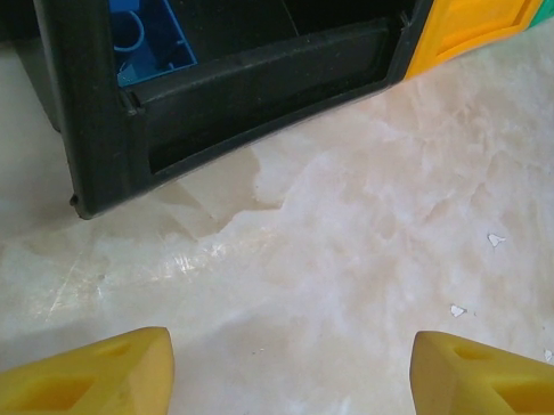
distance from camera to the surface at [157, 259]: 0.13 metres
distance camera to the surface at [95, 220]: 0.13 metres
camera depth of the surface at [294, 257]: 0.16 metres
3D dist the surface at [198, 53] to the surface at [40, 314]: 0.09 metres
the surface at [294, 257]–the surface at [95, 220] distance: 0.07 metres
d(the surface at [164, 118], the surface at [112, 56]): 0.02 metres
